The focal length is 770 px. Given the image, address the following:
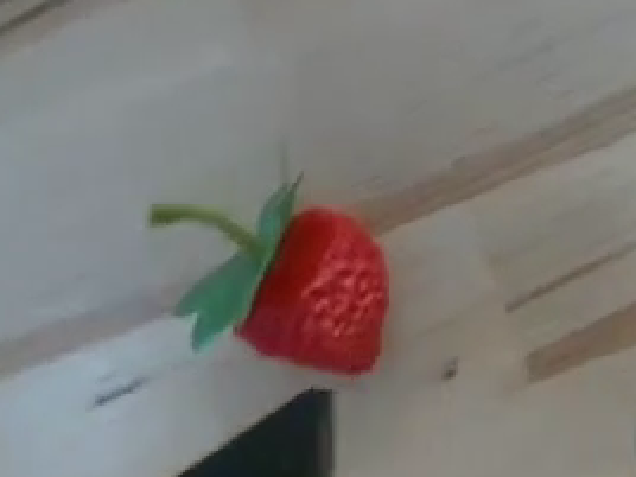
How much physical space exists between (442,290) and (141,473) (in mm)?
81

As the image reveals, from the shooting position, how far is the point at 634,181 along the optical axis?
0.527 feet

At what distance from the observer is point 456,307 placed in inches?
6.61

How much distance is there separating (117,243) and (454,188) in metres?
0.074

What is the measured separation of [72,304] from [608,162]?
12.2 cm

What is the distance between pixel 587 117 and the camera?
16.1cm

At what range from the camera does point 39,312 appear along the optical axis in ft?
0.590

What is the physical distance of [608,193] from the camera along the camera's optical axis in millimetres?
161

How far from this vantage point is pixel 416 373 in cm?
17.0

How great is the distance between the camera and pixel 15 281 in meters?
0.180

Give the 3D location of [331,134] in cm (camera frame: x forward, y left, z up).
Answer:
(16.8, -0.3, 2.2)

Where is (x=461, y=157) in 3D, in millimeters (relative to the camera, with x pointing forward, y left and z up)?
(165, -31, 17)

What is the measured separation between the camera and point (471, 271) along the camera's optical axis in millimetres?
167

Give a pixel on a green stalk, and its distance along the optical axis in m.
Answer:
(210, 221), 0.152 m
